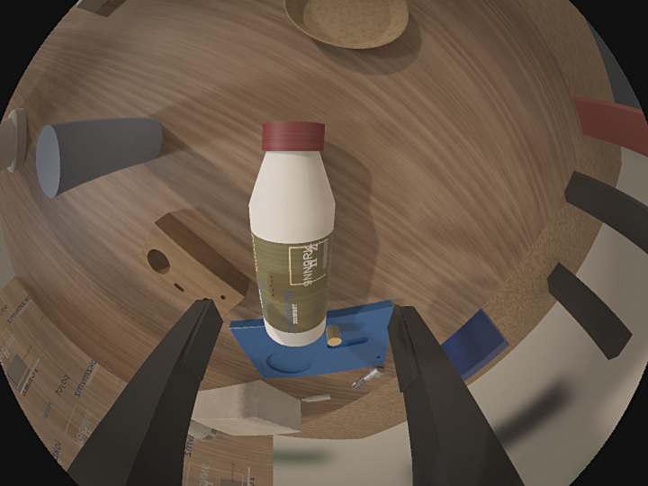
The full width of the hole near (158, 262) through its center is 21 millimeters.
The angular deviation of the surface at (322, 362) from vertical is 90 deg.
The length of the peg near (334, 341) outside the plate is 15 millimeters.
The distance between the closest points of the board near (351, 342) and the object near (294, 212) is 12 millimeters.
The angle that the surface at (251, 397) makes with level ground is 90 deg.
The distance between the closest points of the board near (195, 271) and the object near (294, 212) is 12 millimeters.
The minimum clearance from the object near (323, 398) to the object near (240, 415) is 7 millimeters.
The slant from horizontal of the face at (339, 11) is 0 deg.
